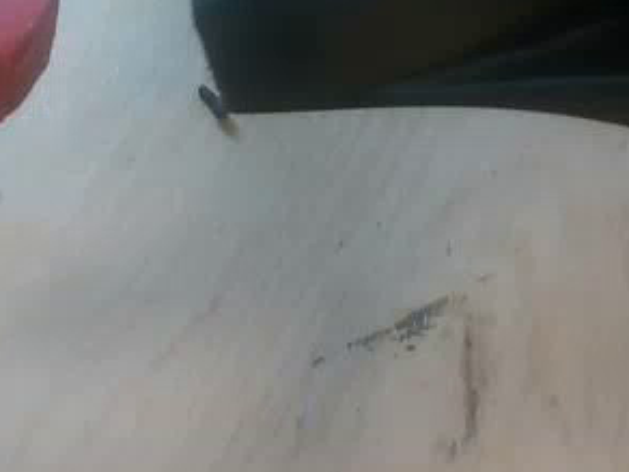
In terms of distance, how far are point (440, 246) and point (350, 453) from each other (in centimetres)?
7.8

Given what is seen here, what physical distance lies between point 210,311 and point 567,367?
0.098 m

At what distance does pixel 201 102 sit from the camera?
399 millimetres

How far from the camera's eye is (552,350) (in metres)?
0.363

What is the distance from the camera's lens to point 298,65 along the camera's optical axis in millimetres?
180

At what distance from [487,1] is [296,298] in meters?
0.193

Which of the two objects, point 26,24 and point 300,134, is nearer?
point 26,24

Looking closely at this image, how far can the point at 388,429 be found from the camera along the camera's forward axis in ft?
1.099

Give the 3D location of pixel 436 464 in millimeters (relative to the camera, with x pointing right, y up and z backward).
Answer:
(30, -57, -331)

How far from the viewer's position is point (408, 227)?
382 mm

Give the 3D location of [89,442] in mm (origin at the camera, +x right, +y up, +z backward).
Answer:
(-55, -50, -314)

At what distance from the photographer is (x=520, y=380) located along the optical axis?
1.160 ft

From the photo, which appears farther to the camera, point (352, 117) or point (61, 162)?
point (352, 117)

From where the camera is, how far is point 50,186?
364 mm

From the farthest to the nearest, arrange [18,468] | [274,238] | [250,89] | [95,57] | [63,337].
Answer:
[95,57], [274,238], [63,337], [18,468], [250,89]

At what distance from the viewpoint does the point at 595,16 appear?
17.2 centimetres

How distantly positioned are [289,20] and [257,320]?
17.9 centimetres

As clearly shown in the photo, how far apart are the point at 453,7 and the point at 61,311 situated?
19.2 cm

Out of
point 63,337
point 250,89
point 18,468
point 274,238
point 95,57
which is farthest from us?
point 95,57

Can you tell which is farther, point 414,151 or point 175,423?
point 414,151

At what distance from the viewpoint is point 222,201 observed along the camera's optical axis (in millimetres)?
374

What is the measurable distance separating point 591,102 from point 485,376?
0.179 meters

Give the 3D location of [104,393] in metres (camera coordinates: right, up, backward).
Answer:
(-0.053, -0.040, -0.324)
